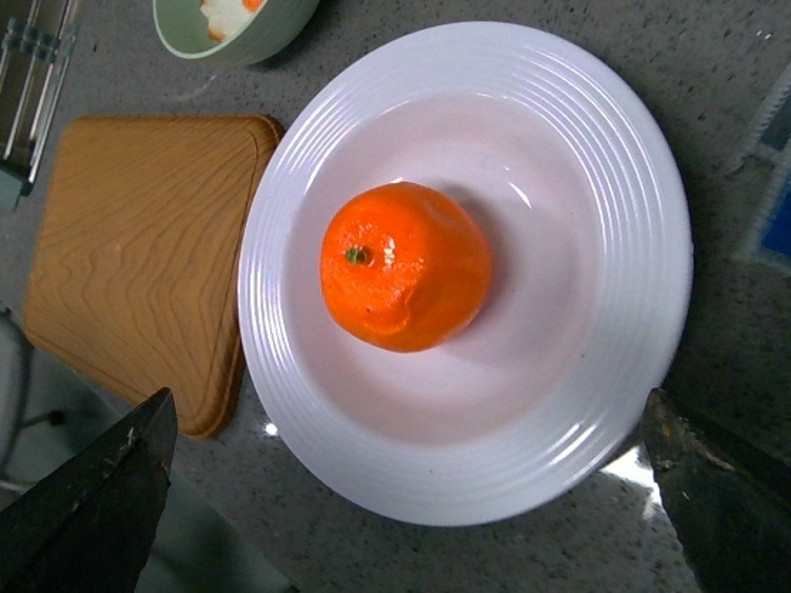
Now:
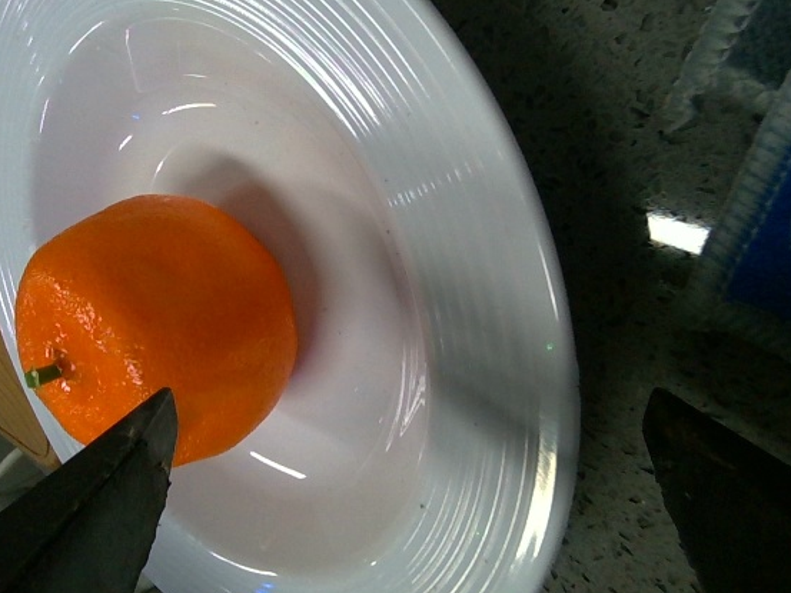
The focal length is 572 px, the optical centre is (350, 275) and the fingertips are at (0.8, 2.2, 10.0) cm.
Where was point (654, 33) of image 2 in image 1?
[723, 131]
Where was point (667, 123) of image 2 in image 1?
[728, 169]
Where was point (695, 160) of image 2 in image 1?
[743, 189]
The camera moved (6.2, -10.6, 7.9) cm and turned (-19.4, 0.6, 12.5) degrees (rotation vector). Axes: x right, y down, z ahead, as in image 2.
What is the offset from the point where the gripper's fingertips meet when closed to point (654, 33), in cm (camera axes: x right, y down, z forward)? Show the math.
Same point in image 1: (723, 131)
Lens distortion: small
Without the rotation = (723, 131) rotated by (19.4, -0.6, -12.5) degrees = (714, -200)
Parallax in y = -200 - 33 = -233 px
Pixels from centre = -200 - 275 = -475 px
Depth = (focal length × move down - pixels from centre × move ahead) / parallax = (572 × (-10.6) - (-475) × 7.9) / (-233) = (-6063.2 - (-3752.5)) / (-233) = -2310.7 / (-233) = 9.9 cm
Right of the camera = (x - centre x) × depth / focal length = (654 - 350) × 9.9 / 572 = 5.3 cm
Down from the camera = (y - centre y) × depth / focal length = (33 - 275) × 9.9 / 572 = -4.2 cm
Offset = (right, down, depth) - fingertips = (5.3, -4.2, 9.9) - (0.8, 2.2, 10.0) = (4.5, -6.4, -0.1) cm
Between the fingers? no
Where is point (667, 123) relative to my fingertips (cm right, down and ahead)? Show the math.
Same point in image 1: (728, 169)
Lens distortion: small
Without the rotation = (728, 169) rotated by (19.4, -0.6, -12.5) degrees = (720, -149)
Parallax in y = -149 - 123 = -272 px
Pixels from centre = -149 - 275 = -424 px
Depth = (focal length × move down - pixels from centre × move ahead) / parallax = (572 × (-10.6) - (-424) × 7.9) / (-272) = (-6063.2 - (-3349.6)) / (-272) = -2713.6 / (-272) = 10.0 cm
Right of the camera = (x - centre x) × depth / focal length = (667 - 350) × 10.0 / 572 = 5.5 cm
Down from the camera = (y - centre y) × depth / focal length = (123 - 275) × 10.0 / 572 = -2.7 cm
Offset = (right, down, depth) - fingertips = (5.5, -2.7, 10.0) - (0.8, 2.2, 10.0) = (4.7, -4.9, 0.0) cm
Between the fingers? no
